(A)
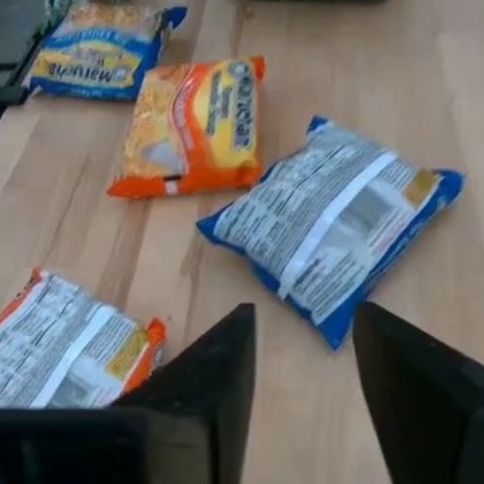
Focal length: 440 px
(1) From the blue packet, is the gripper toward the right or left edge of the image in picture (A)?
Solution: left
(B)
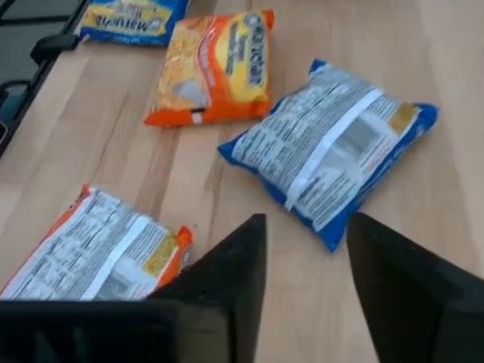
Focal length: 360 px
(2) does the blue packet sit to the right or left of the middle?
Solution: right
